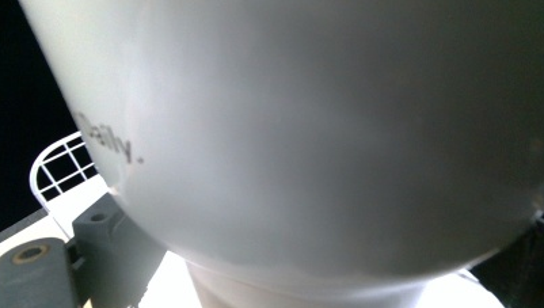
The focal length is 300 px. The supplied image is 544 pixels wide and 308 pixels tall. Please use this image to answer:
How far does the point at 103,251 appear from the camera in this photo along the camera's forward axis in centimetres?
6.8

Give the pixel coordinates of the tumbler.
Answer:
(314, 125)

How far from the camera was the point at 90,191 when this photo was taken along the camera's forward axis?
296 mm

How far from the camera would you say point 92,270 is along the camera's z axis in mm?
70

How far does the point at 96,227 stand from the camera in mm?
66

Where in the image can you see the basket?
(56, 166)

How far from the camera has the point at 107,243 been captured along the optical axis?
0.067 m

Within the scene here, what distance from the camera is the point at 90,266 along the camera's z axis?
0.229 ft

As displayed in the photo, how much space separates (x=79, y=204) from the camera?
28.2 centimetres
